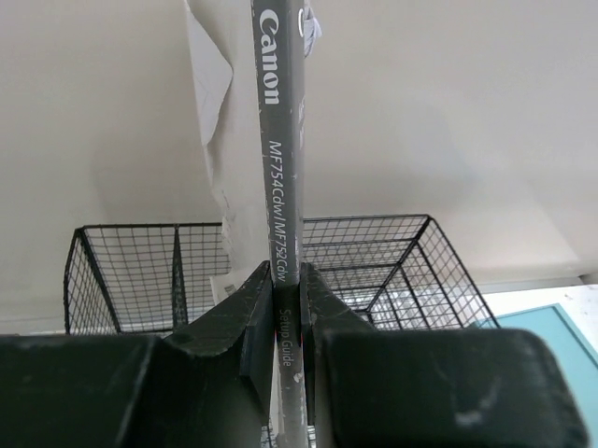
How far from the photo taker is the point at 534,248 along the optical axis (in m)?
0.67

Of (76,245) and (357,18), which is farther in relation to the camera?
(76,245)

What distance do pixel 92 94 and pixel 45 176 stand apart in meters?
0.11

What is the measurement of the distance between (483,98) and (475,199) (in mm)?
176

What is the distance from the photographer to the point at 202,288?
1.708ft

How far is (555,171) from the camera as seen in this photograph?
0.49 meters

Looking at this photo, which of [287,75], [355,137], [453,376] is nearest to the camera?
[453,376]

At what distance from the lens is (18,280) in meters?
0.46

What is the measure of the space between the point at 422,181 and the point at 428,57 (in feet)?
0.54

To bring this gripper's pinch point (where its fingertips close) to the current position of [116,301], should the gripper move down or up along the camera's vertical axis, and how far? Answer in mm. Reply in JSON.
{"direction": "down", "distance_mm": 81}

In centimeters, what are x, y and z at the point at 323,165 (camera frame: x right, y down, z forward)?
(2.4, -7.1, 40.5)

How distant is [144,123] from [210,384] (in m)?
0.32

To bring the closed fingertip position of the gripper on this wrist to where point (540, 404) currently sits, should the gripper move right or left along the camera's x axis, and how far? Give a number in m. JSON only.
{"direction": "right", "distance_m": 0.026}

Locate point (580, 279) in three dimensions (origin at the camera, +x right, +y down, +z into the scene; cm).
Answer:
(63.4, 11.4, 82.1)

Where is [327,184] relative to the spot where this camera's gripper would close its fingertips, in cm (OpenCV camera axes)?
(3.6, -6.9, 28.0)

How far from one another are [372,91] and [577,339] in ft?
1.52

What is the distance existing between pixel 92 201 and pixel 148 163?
8.2cm

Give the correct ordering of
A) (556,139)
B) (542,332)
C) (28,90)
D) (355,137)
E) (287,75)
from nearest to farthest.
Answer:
(287,75), (28,90), (355,137), (556,139), (542,332)

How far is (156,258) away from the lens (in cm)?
45.6

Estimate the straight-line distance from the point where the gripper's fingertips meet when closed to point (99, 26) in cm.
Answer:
24.3

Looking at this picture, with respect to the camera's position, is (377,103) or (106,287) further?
(106,287)

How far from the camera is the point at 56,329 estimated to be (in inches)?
20.68

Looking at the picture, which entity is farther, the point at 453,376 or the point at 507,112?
the point at 507,112

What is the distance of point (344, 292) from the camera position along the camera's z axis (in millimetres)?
594

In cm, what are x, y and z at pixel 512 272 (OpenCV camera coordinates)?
(42.6, 8.6, 73.3)

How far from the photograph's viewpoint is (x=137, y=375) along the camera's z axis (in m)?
0.03

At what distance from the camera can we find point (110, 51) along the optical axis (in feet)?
0.90
